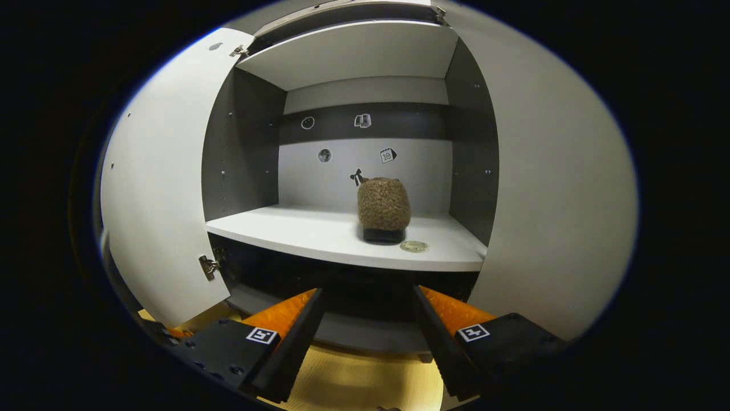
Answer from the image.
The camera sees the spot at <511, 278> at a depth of 10.5 centimetres.
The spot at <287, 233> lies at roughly 25.8 centimetres from the camera.
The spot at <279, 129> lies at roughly 47.6 centimetres from the camera.
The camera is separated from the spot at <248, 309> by 27.2 centimetres.
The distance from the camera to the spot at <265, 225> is 29.7 centimetres.
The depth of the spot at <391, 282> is 42.8 centimetres.
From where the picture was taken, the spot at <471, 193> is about 28.4 centimetres away.
